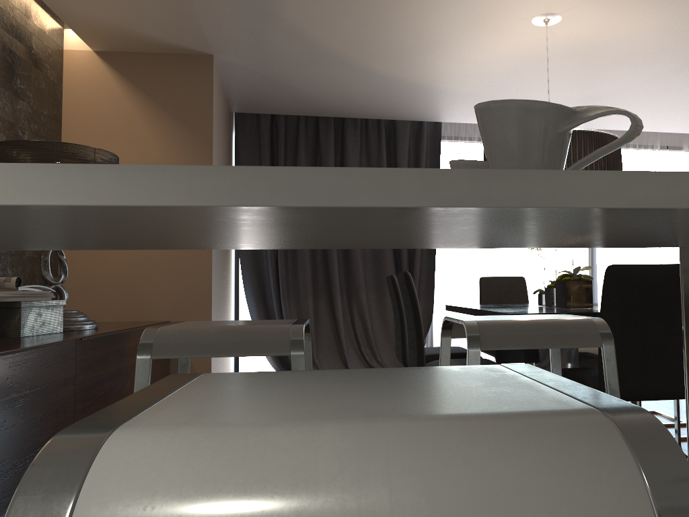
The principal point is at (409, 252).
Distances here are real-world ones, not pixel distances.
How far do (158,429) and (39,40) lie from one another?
4167mm

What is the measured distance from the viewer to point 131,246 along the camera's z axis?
1084 millimetres

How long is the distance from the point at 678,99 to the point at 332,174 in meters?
5.32

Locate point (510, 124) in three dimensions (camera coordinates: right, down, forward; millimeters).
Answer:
(129, -164, 759)

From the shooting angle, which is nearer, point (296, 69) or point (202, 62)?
point (202, 62)

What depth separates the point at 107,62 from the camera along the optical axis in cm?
398

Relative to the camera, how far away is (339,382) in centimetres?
48

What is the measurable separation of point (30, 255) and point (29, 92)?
965 millimetres

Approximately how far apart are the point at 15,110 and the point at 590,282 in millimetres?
3339

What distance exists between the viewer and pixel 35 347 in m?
2.15

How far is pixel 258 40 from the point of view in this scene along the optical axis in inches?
151

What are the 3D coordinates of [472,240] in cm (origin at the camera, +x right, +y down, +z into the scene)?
(11, -2, 105)

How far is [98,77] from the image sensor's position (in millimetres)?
3965

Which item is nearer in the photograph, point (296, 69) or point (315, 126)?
point (296, 69)

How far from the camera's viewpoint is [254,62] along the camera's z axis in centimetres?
421

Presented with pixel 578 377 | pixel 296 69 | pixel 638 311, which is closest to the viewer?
pixel 638 311

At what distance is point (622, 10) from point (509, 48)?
784 millimetres

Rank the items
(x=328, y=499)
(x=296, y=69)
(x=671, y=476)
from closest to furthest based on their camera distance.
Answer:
(x=328, y=499)
(x=671, y=476)
(x=296, y=69)

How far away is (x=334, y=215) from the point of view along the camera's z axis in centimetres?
67

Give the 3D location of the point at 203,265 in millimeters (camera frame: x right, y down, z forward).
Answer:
(-1383, 87, 3972)

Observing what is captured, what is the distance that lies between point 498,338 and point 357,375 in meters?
0.86

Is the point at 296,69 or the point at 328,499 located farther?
the point at 296,69

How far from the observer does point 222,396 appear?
1.38ft
